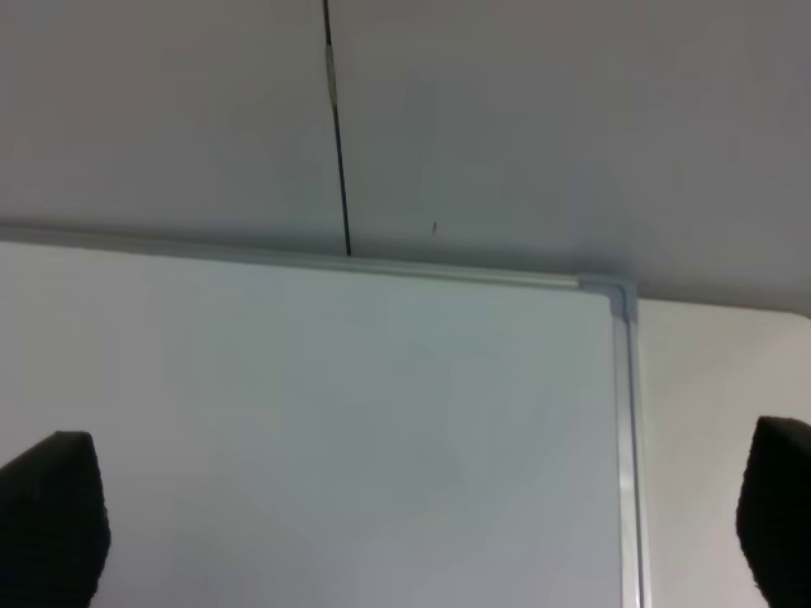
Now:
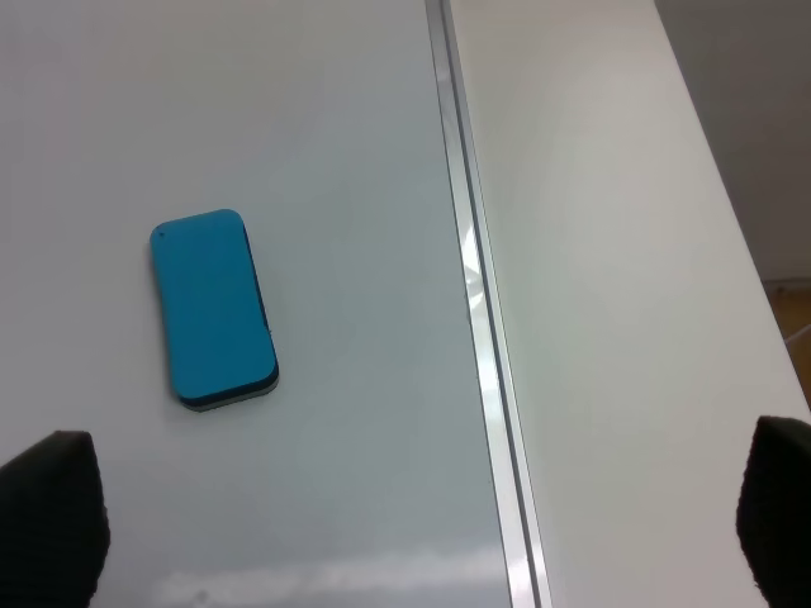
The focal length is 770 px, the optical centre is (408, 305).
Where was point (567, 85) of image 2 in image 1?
hidden
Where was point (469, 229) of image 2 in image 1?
out of view
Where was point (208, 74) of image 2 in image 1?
[392, 445]
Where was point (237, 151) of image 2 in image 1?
[410, 550]
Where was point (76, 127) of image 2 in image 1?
[262, 493]
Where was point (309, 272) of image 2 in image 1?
out of view
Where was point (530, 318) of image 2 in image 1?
out of view
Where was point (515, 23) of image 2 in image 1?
[708, 426]
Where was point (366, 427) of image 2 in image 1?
out of view
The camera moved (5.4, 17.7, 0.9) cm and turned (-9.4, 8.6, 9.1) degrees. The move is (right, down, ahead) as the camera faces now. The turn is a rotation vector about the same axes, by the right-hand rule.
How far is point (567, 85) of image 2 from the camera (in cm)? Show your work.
Match in image 1: hidden, so can't triangulate
Depth by eye ≈ 55.0 cm
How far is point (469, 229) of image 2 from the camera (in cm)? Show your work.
Match in image 1: out of view, so can't triangulate
Depth by eye ≈ 46.7 cm
